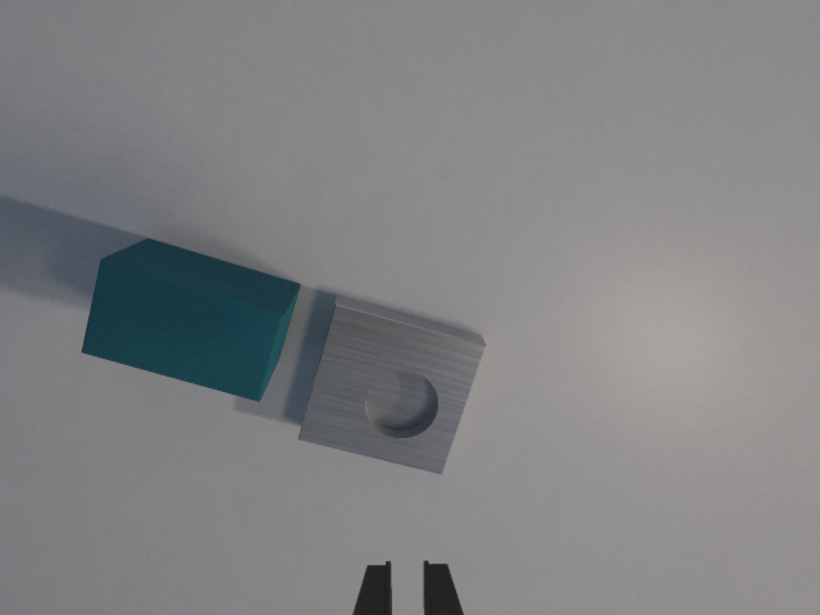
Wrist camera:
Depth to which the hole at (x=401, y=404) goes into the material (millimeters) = 8
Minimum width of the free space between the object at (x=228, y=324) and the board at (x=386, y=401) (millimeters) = 15
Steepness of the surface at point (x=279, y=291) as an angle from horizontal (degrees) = 90
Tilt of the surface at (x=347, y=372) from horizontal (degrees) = 0
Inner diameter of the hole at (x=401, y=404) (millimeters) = 30
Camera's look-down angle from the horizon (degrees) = 75
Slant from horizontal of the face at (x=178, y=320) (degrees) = 0
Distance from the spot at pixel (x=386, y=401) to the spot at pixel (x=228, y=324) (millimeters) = 80
